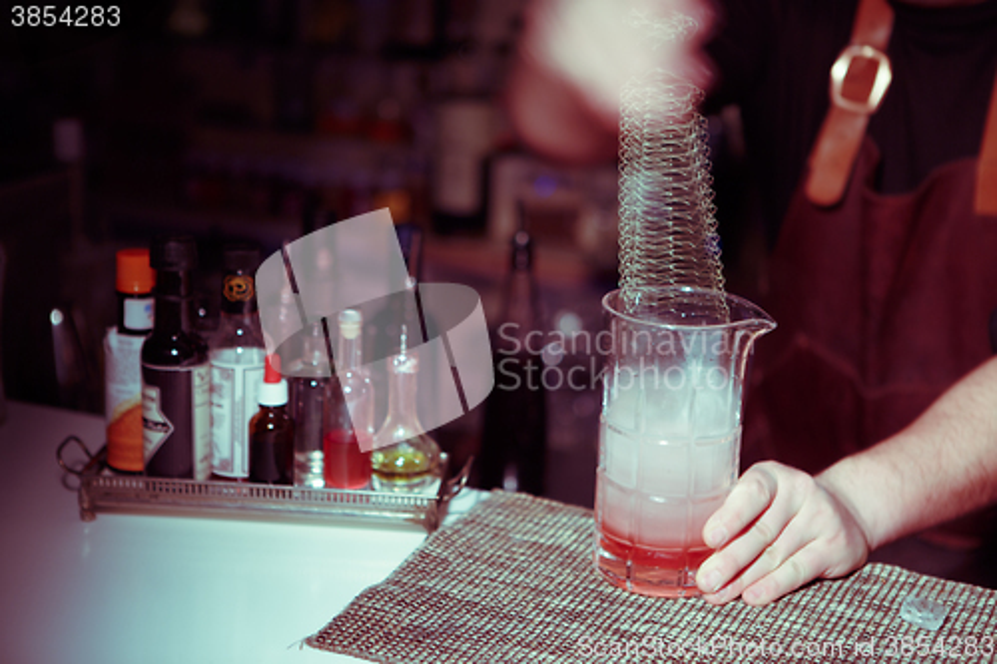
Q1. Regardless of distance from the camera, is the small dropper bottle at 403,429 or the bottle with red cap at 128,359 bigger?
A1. The bottle with red cap.

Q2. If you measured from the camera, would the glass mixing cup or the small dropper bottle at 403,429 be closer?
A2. The glass mixing cup.

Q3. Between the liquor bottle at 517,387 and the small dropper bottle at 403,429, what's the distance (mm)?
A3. About 177 millimeters.

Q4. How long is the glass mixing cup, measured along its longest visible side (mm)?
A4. About 165 millimeters.

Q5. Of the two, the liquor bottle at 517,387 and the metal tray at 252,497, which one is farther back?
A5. The liquor bottle.

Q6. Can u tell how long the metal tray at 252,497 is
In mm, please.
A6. About 235 millimeters.

